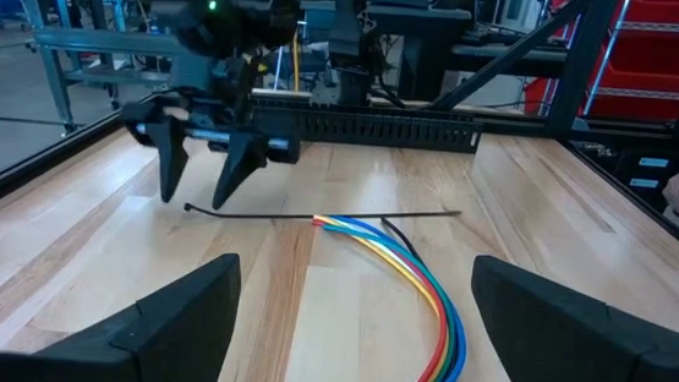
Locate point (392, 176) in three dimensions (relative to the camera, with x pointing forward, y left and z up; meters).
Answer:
(0.523, -0.068, 0.018)

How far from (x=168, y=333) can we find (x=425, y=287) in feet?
0.980

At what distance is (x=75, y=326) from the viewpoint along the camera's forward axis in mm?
286

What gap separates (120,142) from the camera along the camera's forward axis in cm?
56.6

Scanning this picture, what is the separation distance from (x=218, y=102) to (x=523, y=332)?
35.0 cm

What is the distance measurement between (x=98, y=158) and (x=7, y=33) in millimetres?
4549

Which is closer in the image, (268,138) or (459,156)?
(268,138)

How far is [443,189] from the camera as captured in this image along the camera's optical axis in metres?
0.501

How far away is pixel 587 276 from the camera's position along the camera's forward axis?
0.374 m

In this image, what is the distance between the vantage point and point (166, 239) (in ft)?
1.255

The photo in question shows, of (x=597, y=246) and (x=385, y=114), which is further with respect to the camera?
(x=385, y=114)

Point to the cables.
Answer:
(438, 304)

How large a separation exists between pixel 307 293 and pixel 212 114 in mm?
196

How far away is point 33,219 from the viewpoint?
0.395 metres

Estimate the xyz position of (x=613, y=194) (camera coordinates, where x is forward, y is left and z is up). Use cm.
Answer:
(52.0, -35.2, -0.4)

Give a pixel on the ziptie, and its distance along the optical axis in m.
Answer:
(283,216), 0.429 m

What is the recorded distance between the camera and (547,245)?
16.23 inches

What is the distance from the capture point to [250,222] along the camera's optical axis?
1.364 ft
